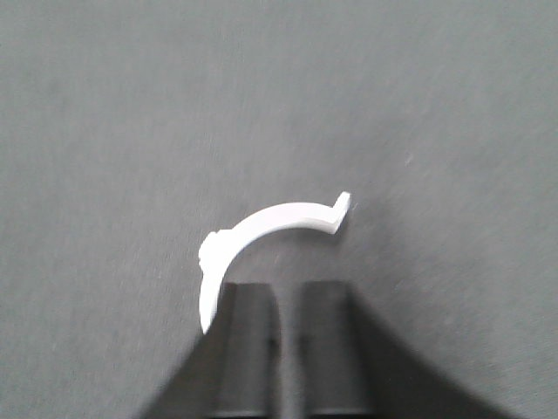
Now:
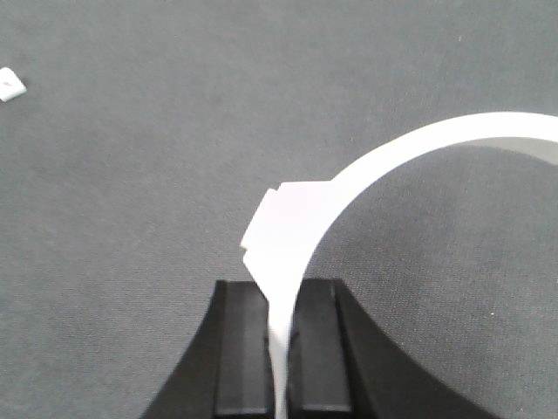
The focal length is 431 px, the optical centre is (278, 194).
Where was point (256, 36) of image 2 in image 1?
[97, 20]
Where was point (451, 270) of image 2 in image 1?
[320, 177]
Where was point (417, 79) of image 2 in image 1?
[258, 21]
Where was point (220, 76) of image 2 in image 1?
[66, 65]
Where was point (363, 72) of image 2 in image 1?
[207, 27]
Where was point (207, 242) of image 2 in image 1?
[78, 222]
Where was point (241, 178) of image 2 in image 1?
[104, 152]
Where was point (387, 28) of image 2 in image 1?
out of view
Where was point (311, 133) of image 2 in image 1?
[168, 94]
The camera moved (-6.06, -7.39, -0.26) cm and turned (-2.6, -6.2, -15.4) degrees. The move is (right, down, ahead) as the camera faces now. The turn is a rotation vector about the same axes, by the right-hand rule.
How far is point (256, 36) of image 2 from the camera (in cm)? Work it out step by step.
Match in image 1: (97, 20)
Lens distortion: small
With the camera's turn undone = (97, 20) rotated by (2.6, 6.2, 15.4) degrees = (200, -32)
Disparity in y = -32 - 36 = -68 px
Pixels from centre = -32 - 194 = -226 px
Depth = (focal length × move down - pixels from centre × move ahead) / disparity = (431 × (-7.39) - (-226) × (-0.26)) / (-68) = (-3185.09 - 58.76) / (-68) = -3243.85 / (-68) = 47.7 cm
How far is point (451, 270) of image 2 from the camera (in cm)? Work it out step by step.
Match in image 1: (320, 177)
Lens distortion: small
With the camera's turn undone = (320, 177) rotated by (2.6, 6.2, 15.4) degrees = (373, 175)
Disparity in y = 175 - 270 = -95 px
Pixels from centre = 175 - 194 = -19 px
Depth = (focal length × move down - pixels from centre × move ahead) / disparity = (431 × (-7.39) - (-19) × (-0.26)) / (-95) = (-3185.09 - 4.94) / (-95) = -3190.03 / (-95) = 33.6 cm
